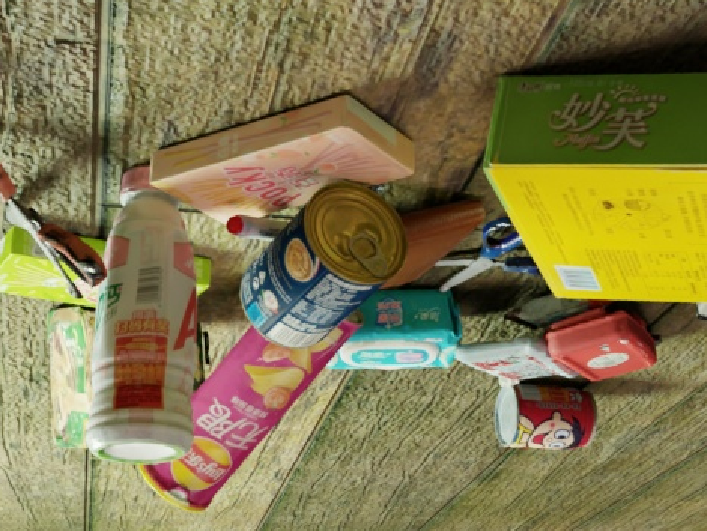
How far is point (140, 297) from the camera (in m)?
0.884
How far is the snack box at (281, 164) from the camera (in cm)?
91.7
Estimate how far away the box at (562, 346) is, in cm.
124.2
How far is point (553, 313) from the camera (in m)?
1.183
